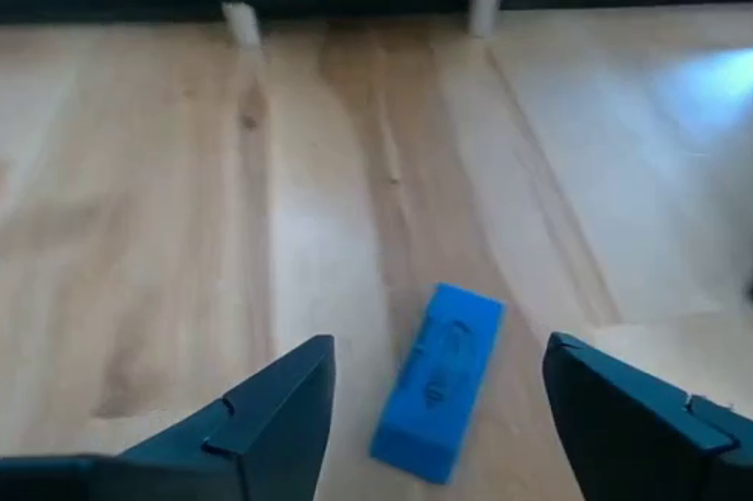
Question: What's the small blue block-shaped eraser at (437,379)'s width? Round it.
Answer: I'd say 2 cm.

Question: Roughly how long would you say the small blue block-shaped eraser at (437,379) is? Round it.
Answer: Estimated 5 cm.

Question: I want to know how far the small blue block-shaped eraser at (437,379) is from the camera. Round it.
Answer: Roughly 12 cm.

